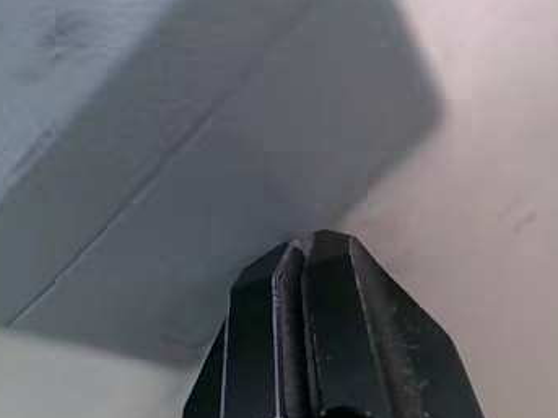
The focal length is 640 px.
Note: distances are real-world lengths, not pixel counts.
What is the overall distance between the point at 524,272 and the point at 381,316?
3.5 centimetres

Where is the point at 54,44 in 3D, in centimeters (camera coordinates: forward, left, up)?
(7.0, 2.5, 1.8)

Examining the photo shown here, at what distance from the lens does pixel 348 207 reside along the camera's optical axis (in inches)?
3.90

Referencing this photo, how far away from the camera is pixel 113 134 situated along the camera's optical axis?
7.2cm

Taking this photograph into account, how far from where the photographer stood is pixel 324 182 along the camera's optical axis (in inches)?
3.72

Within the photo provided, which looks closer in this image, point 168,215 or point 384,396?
point 384,396

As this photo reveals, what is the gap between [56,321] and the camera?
83 mm

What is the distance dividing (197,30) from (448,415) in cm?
4.7

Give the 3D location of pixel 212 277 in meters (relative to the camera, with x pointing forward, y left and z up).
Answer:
(0.092, 0.010, -0.010)

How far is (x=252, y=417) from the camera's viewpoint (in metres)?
0.063

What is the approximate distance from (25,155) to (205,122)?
2.1 centimetres

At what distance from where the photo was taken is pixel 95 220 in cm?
7.7

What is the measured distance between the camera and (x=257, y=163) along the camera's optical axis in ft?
0.279

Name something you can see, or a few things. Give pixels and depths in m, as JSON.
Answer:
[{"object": "box", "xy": [117, 83], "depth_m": 0.067}]

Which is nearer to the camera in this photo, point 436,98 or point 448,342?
point 448,342

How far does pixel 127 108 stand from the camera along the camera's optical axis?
70 mm

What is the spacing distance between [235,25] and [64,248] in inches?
1.30

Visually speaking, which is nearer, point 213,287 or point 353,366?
point 353,366
